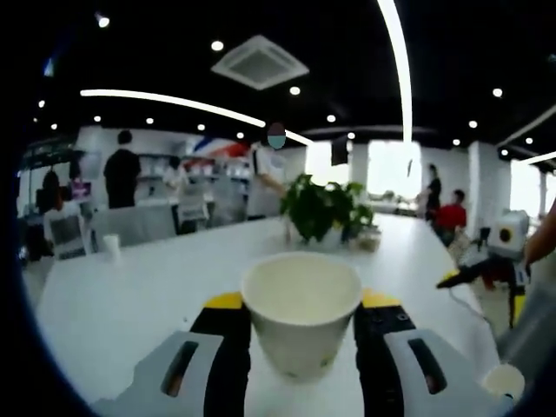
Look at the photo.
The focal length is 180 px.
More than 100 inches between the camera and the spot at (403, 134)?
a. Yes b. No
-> a
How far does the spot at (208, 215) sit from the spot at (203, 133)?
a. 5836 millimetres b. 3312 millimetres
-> b
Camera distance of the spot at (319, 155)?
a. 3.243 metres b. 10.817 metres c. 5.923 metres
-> c
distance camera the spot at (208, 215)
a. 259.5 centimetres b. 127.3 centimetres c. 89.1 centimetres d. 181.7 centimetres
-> a
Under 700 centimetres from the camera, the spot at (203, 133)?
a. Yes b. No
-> a
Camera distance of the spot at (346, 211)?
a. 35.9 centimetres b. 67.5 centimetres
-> b
